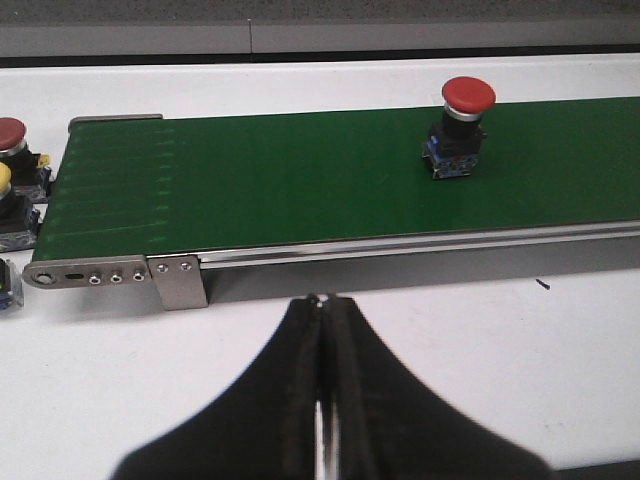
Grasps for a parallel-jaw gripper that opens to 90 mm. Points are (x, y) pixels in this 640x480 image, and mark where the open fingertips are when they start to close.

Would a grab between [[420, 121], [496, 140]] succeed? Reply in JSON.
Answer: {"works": true}

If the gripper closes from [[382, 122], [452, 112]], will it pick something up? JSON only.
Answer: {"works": false, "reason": "finger_hits_object"}

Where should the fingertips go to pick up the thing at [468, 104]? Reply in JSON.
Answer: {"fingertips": [[423, 127], [493, 119]]}

